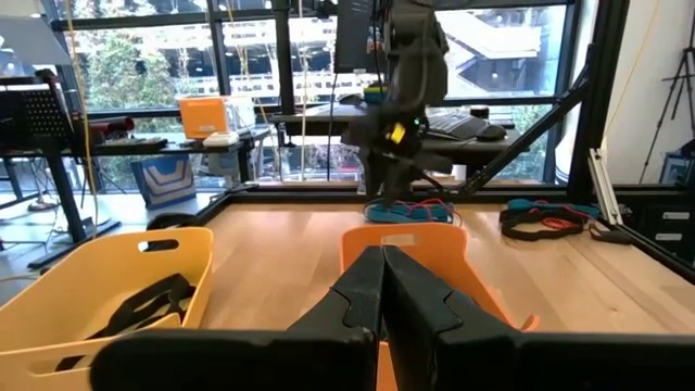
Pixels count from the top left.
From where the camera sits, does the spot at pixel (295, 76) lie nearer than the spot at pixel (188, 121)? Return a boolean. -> true
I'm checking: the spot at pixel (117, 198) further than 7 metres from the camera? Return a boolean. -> false
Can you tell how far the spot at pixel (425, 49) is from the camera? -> 0.43 metres
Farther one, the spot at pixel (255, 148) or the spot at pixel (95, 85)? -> the spot at pixel (95, 85)
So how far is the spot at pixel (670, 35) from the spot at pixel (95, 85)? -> 5.04 metres
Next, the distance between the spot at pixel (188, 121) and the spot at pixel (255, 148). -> 0.46 metres
